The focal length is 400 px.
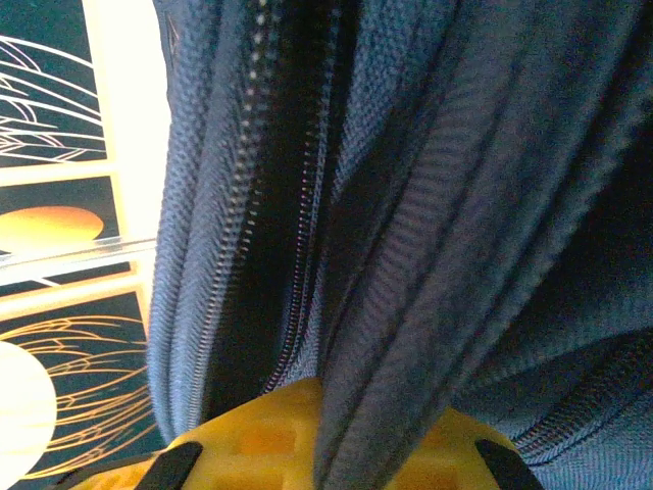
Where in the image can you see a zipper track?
[293,270]

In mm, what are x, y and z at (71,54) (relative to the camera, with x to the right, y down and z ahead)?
(-273, -209, 428)

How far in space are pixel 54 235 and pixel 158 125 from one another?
338mm

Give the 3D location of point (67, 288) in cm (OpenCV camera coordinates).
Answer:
(-50.1, 7.6, 77.5)

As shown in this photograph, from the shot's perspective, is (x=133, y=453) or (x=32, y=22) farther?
(x=133, y=453)

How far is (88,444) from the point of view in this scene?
0.684 meters

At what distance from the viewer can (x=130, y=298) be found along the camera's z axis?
80.6cm

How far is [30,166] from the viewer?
0.554 m

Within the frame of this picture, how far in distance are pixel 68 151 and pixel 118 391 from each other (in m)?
0.435

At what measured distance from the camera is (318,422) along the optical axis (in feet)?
0.223

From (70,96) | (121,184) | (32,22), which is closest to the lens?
(32,22)

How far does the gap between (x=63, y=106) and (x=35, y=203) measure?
0.733 feet

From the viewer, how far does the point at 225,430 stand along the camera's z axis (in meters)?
0.067

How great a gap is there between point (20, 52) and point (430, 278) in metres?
0.527

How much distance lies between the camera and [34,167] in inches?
22.02

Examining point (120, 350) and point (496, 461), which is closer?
point (496, 461)

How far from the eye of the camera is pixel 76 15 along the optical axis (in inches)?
15.46

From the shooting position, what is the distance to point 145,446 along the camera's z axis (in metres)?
0.710
